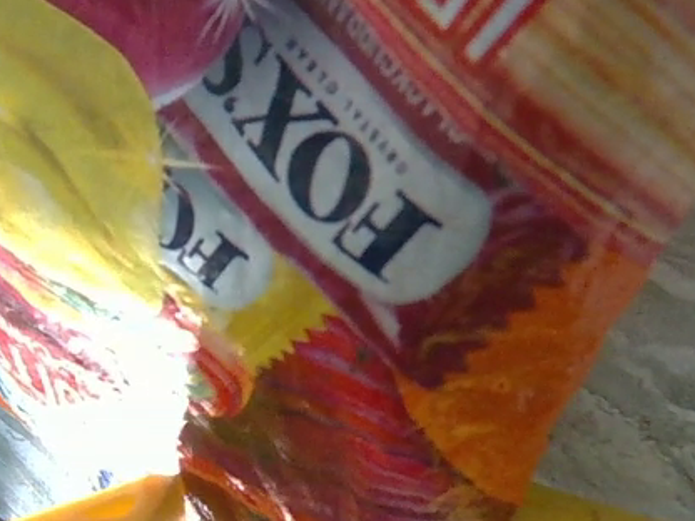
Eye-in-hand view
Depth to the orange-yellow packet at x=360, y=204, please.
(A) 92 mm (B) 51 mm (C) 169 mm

(B)

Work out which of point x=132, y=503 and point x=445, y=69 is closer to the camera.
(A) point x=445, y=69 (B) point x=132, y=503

(A)

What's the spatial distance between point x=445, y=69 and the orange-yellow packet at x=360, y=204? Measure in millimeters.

12 mm.

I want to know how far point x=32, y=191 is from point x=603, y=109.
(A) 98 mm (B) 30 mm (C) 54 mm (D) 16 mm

(C)

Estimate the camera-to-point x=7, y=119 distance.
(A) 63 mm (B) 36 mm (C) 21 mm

(A)

